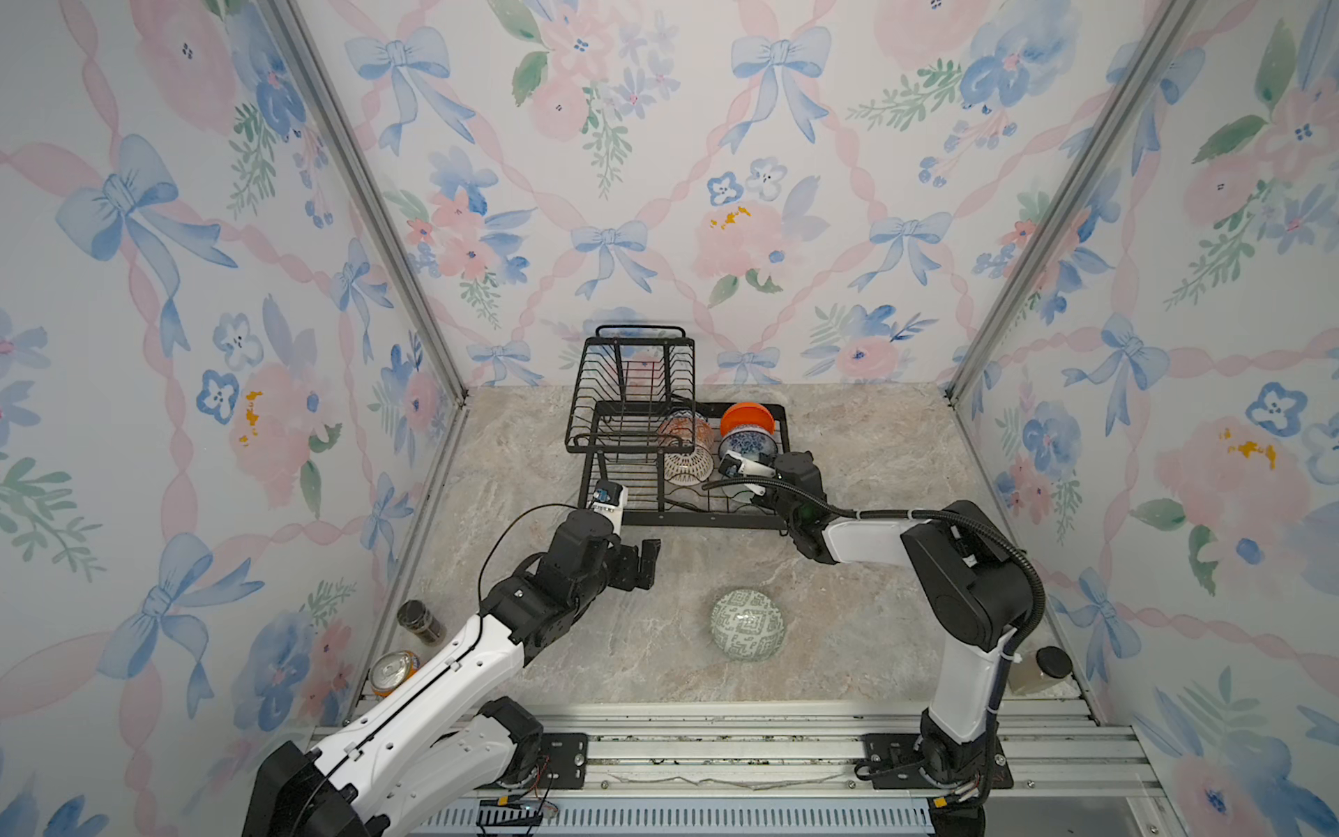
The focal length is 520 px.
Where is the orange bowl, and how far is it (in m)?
(743, 414), 1.073 m
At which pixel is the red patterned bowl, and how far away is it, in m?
(685, 427), 0.821 m
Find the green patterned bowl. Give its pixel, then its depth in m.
(747, 626), 0.873 m
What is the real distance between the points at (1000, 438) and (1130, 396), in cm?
32.1
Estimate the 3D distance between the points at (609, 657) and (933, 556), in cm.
54.4
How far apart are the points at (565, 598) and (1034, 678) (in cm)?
69.6
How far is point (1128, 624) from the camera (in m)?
0.79
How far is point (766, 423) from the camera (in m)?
1.07
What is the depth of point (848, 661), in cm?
85.0
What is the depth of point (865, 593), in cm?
92.1
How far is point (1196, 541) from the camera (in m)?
0.69
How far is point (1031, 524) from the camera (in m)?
1.01
